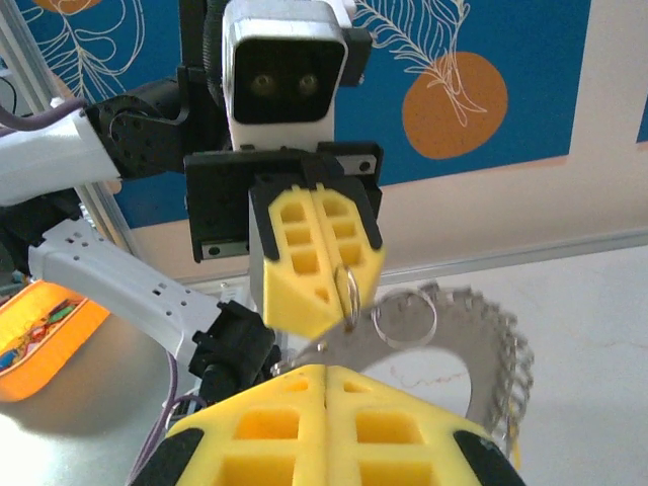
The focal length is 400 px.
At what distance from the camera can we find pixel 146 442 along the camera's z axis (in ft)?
1.557

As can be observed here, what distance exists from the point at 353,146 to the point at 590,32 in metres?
0.566

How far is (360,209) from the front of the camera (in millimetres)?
171

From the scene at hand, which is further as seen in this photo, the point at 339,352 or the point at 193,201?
the point at 193,201

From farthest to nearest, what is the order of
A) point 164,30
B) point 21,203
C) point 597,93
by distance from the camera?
point 597,93, point 164,30, point 21,203

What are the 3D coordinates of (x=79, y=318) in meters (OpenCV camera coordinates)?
(-0.392, 0.122, 0.637)

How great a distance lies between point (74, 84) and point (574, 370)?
0.777 meters

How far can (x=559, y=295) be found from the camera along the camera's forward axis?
56.9cm

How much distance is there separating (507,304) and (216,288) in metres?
0.489

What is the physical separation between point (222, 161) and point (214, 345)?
0.268 metres

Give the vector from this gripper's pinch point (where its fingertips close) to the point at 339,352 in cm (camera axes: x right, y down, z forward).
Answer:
(0.5, 0.5, 4.7)

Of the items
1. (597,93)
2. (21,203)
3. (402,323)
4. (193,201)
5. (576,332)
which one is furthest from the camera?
(597,93)

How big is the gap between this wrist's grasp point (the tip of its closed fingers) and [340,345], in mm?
47

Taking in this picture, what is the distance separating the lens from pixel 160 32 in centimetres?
55.1

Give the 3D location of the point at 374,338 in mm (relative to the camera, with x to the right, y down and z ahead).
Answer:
(18, 34, 141)

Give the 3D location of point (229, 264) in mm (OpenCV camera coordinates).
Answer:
(-175, 41, 752)

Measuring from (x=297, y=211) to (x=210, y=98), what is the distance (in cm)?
14.0

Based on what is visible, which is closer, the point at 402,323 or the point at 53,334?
the point at 402,323

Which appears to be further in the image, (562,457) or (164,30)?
(164,30)

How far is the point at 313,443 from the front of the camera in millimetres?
60

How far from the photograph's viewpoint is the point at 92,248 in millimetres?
410

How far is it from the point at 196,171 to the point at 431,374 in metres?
0.421

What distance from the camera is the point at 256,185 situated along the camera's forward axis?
174 millimetres

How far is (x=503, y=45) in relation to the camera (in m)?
0.566

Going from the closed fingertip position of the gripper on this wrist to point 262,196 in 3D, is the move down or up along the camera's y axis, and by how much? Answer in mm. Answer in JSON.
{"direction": "up", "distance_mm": 53}

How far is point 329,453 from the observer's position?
5.8cm

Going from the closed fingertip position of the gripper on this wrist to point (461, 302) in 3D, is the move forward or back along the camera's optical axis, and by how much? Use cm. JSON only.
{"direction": "forward", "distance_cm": 4.6}
